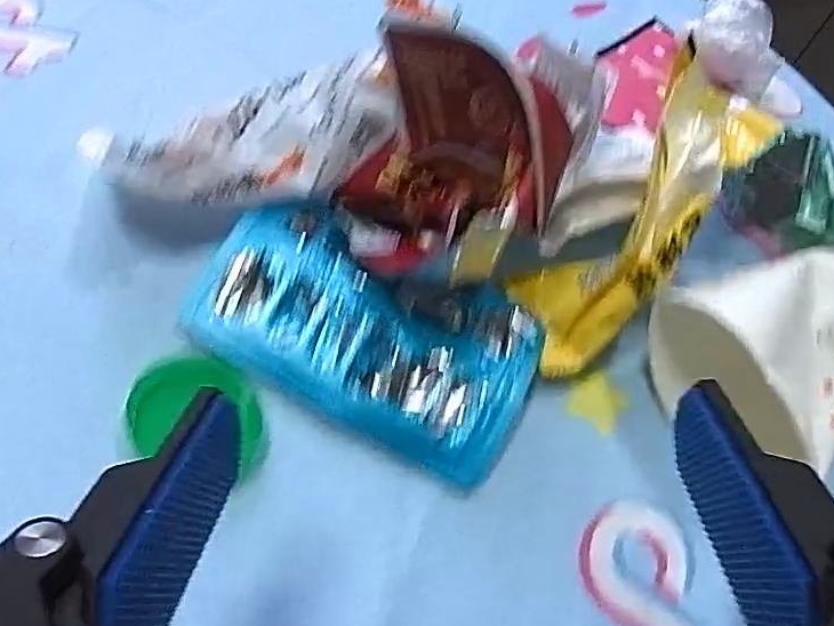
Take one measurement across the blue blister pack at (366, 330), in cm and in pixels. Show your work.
True size ~ 10.0 cm
Edges: (216, 252), (521, 410)
Size in the image = sqrt((521 - 216)**2 + (410 - 252)**2) = 343 px
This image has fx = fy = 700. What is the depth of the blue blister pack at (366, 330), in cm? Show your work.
Depth = focal length * true size / size in the image = 700 * 10.0 / 343 = 20.4 cm
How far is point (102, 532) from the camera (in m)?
0.074
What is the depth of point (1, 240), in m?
0.182
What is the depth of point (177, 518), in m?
0.086
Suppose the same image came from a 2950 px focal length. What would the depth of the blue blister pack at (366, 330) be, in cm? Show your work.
Depth = focal length * true size / size in the image = 2950 * 10.0 / 343 = 86.0 cm
